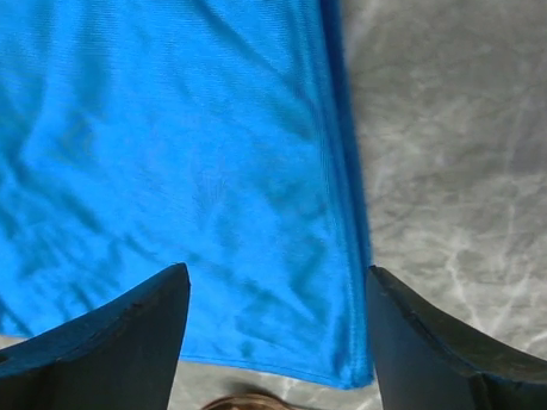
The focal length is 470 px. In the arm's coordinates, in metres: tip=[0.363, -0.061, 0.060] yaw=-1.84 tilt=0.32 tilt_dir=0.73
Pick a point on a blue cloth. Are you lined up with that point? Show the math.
Blue cloth: at (124, 104)
Going straight down, the gripper lands at: (311, 194)
Offset right in the image ≈ -0.073 m
Offset up in the image ≈ 0.029 m
Image right, in the arm's axes = (cos(yaw), sin(yaw)) = (cos(-1.84), sin(-1.84)) = (-0.266, -0.964)
Image up, in the arm's axes = (-sin(yaw), cos(yaw)) = (0.964, -0.266)
Move = offset right × image right + offset up × image up = -0.073 × (-0.266, -0.964) + 0.029 × (0.964, -0.266) = (0.047, 0.063) m
Target = tip + move = (0.363, -0.061) + (0.047, 0.063) = (0.410, 0.002) m
Length of the move = √(0.047² + 0.063²) = 0.079 m
Lined up (within 0.02 m)? 0.079 ≥ 0.02, so no
